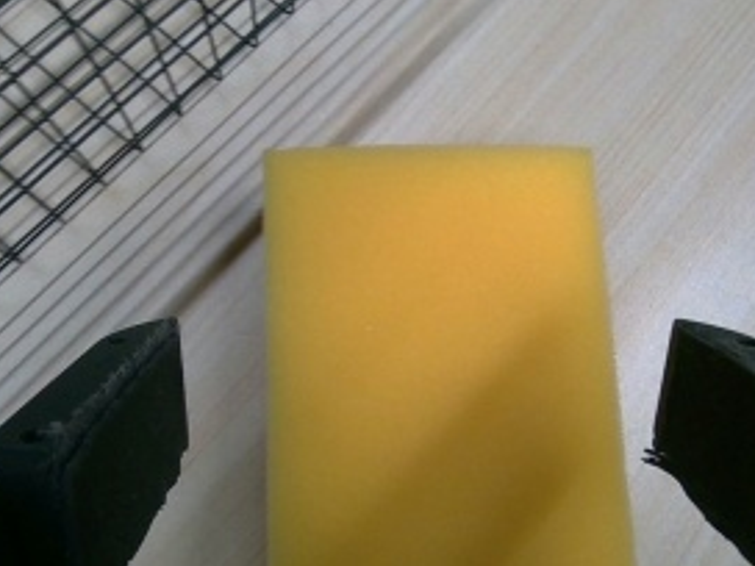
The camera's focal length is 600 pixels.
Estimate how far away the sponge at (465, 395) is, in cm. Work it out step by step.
Physical size ≈ 6.8 cm
Edge pixels: (270, 398), (614, 393)
Apparent size = √((614 − 270)² + (398 − 393)²) = 344 px
Distance from the camera = focal length × physical size / apparent size = 600 × 6.8 / 344 = 11.9 cm
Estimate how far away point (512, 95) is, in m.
0.163
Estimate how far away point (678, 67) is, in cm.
16.9
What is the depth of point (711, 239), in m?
0.160
